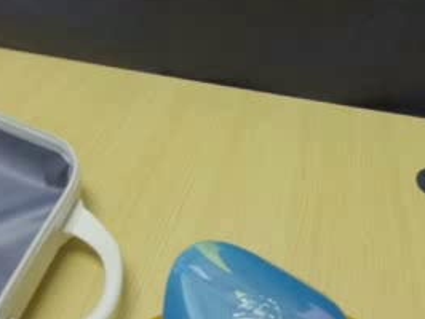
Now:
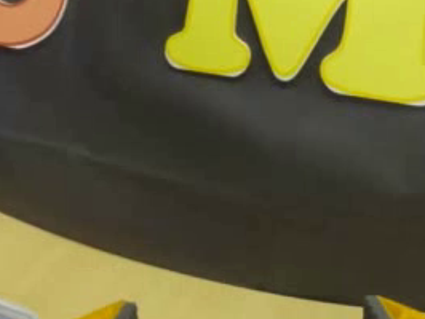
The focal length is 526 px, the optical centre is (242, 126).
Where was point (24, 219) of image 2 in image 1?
out of view
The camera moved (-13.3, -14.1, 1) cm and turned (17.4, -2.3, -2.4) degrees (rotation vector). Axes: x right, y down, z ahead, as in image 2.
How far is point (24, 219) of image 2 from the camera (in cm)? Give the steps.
Match in image 1: out of view, so can't triangulate
Depth ≈ 85.8 cm
